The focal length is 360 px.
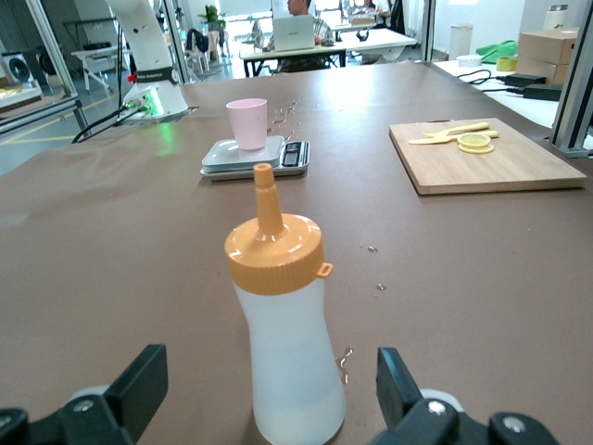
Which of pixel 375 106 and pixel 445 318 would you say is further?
pixel 375 106

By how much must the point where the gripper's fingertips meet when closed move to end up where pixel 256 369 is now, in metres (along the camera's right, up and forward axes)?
(-0.016, -0.033, 0.064)

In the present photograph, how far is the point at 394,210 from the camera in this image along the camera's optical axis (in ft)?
1.704

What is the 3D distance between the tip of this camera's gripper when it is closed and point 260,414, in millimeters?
110

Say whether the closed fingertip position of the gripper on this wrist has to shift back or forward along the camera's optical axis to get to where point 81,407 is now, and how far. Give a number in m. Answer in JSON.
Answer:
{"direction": "back", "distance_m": 0.062}

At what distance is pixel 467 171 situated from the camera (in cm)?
56.9

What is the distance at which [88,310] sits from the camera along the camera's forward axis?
396 mm

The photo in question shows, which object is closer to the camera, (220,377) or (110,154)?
(220,377)

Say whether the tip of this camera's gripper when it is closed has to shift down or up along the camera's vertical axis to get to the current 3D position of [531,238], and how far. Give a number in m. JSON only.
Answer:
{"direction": "up", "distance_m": 0.042}

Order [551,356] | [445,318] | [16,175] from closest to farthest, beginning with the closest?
1. [551,356]
2. [445,318]
3. [16,175]

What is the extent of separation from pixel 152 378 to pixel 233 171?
1.791 feet

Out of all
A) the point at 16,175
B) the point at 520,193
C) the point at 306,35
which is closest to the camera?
the point at 520,193

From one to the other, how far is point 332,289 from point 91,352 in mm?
246

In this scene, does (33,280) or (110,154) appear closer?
(33,280)

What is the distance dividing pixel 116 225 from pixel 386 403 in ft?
1.768

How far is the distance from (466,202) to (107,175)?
69.8 cm

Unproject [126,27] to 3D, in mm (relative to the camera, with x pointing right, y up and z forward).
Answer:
(-492, 561, 1013)

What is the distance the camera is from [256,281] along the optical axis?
0.180 metres

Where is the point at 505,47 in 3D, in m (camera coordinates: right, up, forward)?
(0.842, 0.719, 1.448)

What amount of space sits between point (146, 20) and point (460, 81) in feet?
3.361

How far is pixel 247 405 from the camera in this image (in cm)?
28.1

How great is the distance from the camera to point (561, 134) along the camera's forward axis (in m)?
0.643

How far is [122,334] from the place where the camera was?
359 mm

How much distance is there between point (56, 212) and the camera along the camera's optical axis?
0.622 m

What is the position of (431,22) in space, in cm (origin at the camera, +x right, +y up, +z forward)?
(60.5, 92.0, 162.4)

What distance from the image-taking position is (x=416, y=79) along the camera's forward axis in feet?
4.413

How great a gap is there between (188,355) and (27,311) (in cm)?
22.2
